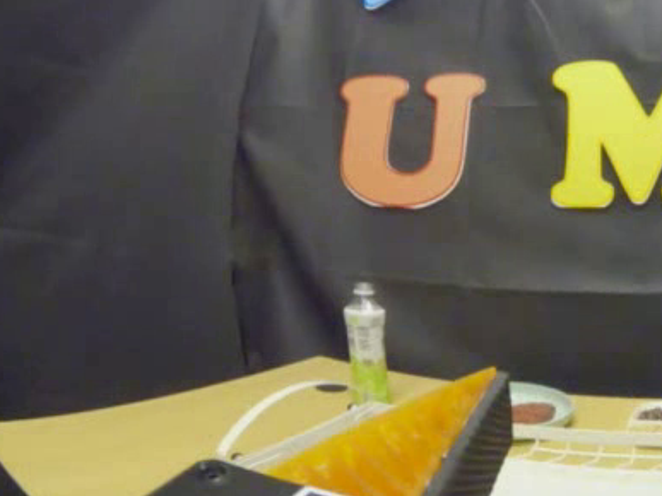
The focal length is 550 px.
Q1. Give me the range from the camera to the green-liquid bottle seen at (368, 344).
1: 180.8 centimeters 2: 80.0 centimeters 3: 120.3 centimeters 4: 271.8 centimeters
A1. 2: 80.0 centimeters

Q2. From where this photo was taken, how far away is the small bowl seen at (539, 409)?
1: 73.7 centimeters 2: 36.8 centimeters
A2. 1: 73.7 centimeters

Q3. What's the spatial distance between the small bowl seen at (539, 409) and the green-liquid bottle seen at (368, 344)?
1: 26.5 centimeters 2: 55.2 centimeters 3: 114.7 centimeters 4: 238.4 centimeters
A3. 1: 26.5 centimeters

